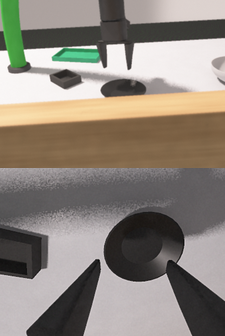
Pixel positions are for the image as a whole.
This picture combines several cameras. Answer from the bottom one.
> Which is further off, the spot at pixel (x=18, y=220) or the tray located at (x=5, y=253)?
tray located at (x=5, y=253)
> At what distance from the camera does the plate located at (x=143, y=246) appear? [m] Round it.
0.20
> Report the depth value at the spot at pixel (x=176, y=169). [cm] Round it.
14
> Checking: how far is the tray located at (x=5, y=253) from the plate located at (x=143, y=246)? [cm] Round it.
25
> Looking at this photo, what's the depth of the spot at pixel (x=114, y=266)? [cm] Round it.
21
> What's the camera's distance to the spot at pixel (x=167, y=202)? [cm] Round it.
16
